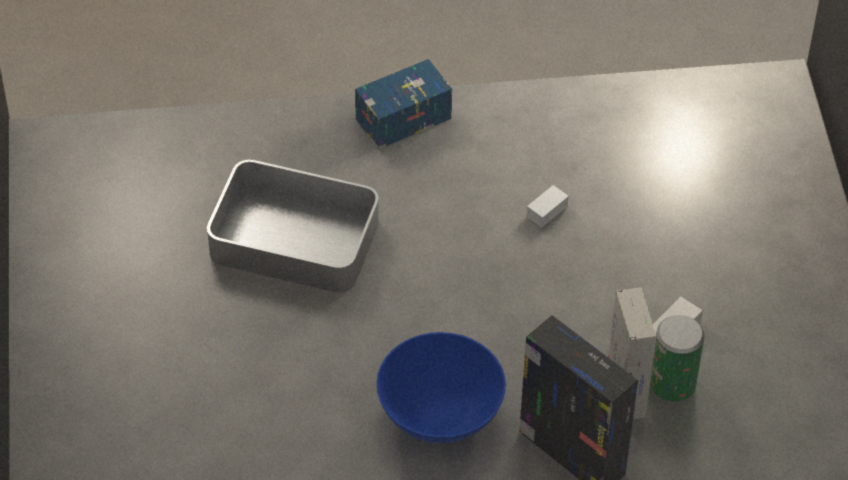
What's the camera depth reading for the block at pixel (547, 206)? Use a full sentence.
The image puts the block at pixel (547, 206) at a depth of 3.52 m.
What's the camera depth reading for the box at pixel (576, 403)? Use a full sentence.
The image puts the box at pixel (576, 403) at a depth of 3.12 m.
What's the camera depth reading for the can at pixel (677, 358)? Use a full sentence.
The image puts the can at pixel (677, 358) at a depth of 3.24 m.
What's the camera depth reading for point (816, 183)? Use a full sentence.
The image puts point (816, 183) at a depth of 3.59 m.
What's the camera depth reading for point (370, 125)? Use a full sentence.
The image puts point (370, 125) at a depth of 3.61 m.
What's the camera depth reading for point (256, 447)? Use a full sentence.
The image puts point (256, 447) at a depth of 3.27 m.
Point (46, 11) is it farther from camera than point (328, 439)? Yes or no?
yes
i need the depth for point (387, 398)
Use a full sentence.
Point (387, 398) is at a depth of 3.28 m.
